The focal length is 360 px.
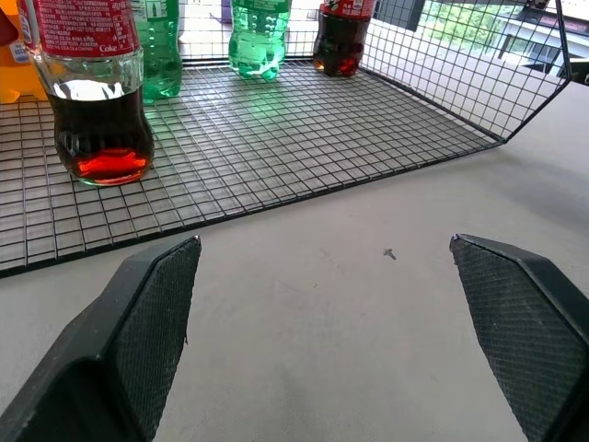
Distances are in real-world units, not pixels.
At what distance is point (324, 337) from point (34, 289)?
12.5 cm

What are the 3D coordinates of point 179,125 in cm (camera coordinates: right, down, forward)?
(-9.3, -7.9, 29.4)

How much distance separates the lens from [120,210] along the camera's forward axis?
0.204 meters

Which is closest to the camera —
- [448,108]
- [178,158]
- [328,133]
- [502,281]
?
[502,281]

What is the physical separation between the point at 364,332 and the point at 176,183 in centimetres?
14.8

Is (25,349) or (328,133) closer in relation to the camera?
(25,349)

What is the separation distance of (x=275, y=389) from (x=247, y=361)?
0.016m

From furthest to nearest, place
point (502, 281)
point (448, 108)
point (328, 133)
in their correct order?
point (448, 108) → point (328, 133) → point (502, 281)

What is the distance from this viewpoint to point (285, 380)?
0.139 m

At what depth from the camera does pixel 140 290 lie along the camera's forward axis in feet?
0.220

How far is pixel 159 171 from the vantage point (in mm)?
240

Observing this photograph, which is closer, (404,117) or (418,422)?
(418,422)

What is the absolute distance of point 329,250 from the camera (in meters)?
0.199

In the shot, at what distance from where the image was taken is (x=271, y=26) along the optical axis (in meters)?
0.355

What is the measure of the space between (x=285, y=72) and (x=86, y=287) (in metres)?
0.361

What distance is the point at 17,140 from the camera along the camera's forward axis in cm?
24.8

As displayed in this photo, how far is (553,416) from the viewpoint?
2.47 inches

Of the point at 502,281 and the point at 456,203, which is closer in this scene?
the point at 502,281

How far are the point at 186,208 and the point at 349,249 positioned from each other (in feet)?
0.317

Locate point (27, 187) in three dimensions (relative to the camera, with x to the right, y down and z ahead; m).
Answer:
(-0.156, -0.021, 0.211)

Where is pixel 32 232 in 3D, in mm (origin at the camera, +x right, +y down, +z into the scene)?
(-132, 5, 182)

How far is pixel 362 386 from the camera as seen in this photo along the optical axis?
141 millimetres

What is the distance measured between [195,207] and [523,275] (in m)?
0.176
